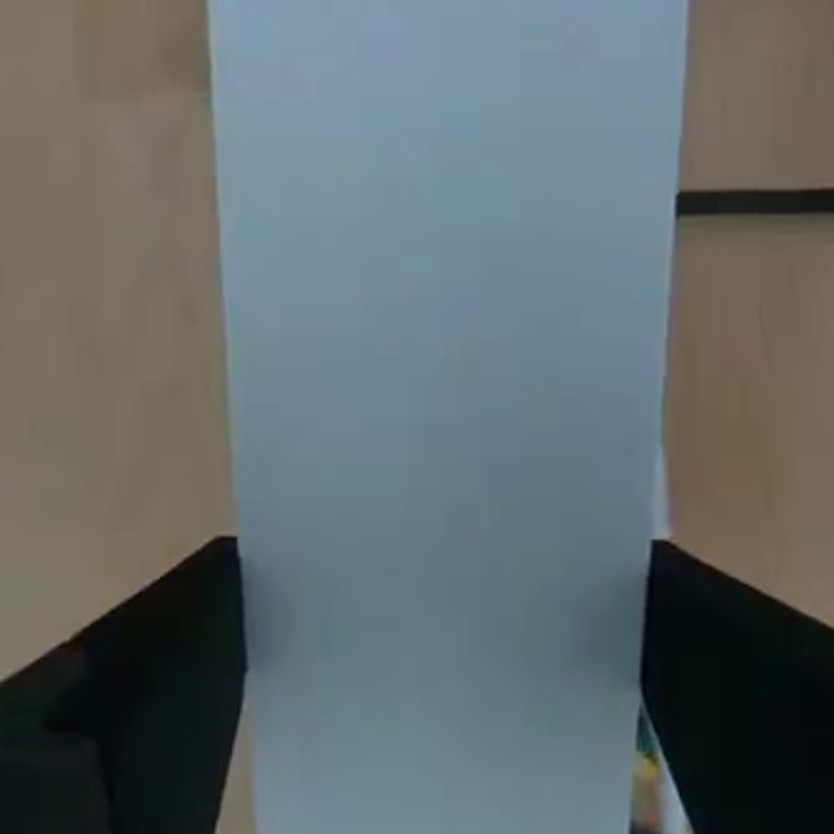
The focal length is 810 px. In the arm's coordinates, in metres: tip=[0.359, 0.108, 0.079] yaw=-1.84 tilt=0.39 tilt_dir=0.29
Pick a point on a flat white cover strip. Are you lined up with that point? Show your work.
Flat white cover strip: at (440, 353)
Spot straight below the gripper: (441, 566)
Gap right in the image ≈ 0.001 m
Gap up in the image ≈ 0.028 m
Image right, in the arm's axes = (cos(yaw), sin(yaw)) = (cos(-1.84), sin(-1.84)) = (-0.266, -0.964)
Image up, in the arm's axes = (-sin(yaw), cos(yaw)) = (0.964, -0.266)
Move = gap right × image right + gap up × image up = 0.001 × (-0.266, -0.964) + 0.028 × (0.964, -0.266) = (0.027, -0.008) m
Goal = tip + move = (0.359, 0.108) + (0.027, -0.008) = (0.386, 0.100) m
Distance to move = √(0.027² + (-0.008)²) = 0.028 m
Lined up (within 0.02 m)? 0.028 ≥ 0.02, so no
